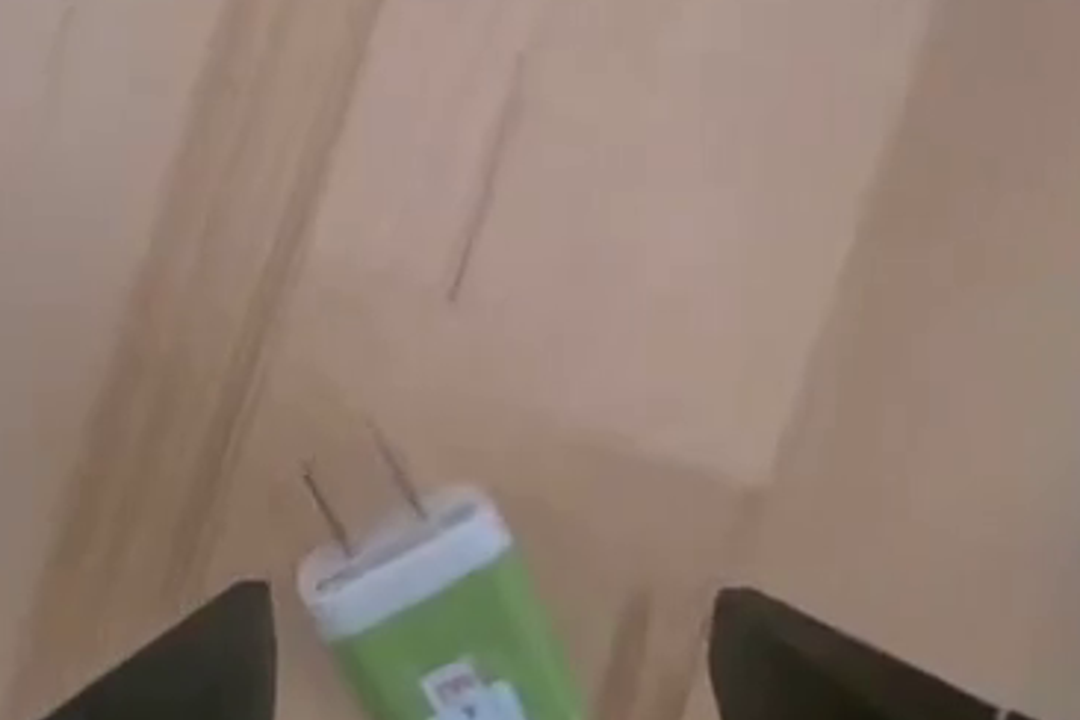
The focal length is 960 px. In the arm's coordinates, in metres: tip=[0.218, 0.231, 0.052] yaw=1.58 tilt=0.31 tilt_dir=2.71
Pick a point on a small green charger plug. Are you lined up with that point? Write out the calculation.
Small green charger plug: pixel (420, 594)
Going straight down, the gripper lands at: (451, 592)
Error right in the image ~ -0.004 m
Error up in the image ~ 0.000 m
Image right, in the arm's axes = (cos(yaw), sin(yaw)) = (cos(1.58), sin(1.58)) = (-0.009, 1.000)
Image up, in the arm's axes = (-sin(yaw), cos(yaw)) = (-1.000, -0.009)
Move = error right * image right + error up * image up = -0.004 * (-0.009, 1.000) + 0.000 * (-1.000, -0.009) = (0.000, -0.004) m
New position = tip + move = (0.218, 0.231) + (0.000, -0.004) = (0.218, 0.227) m
Distance to move = sqrt(0.000**2 + (-0.004)**2) = 0.004 m
Lined up (within 0.02 m)? 0.004 < 0.02, so yes
